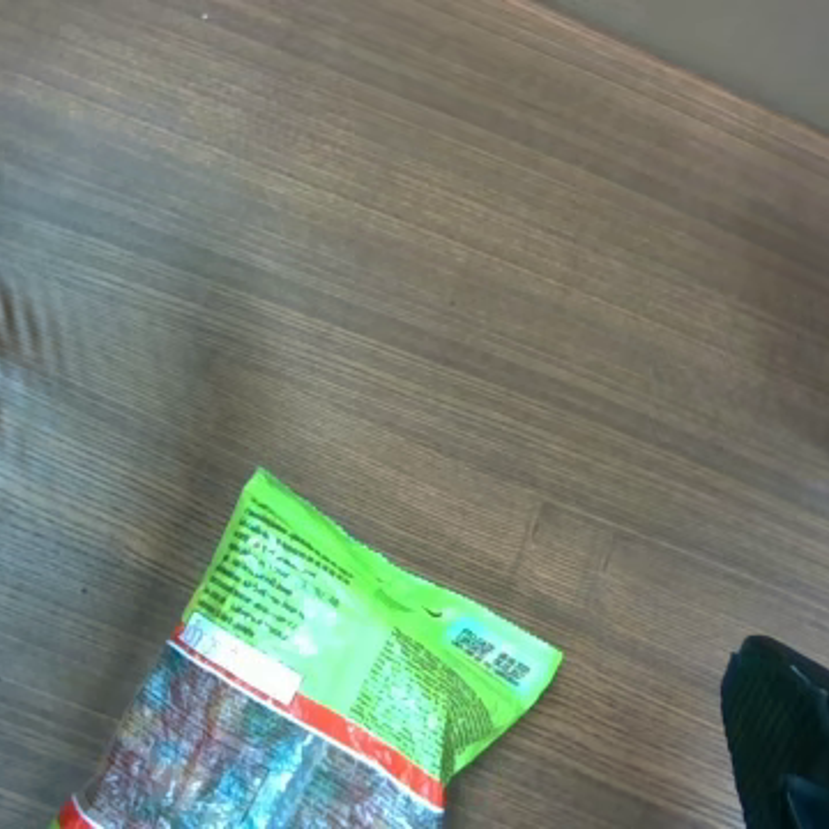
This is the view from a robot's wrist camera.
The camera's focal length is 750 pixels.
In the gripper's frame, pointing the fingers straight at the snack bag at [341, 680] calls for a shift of 0.4 centimeters left and 13.2 centimeters down.
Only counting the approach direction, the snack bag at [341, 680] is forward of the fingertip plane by 13.0 centimeters.
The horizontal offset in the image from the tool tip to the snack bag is 0.4 centimeters left.
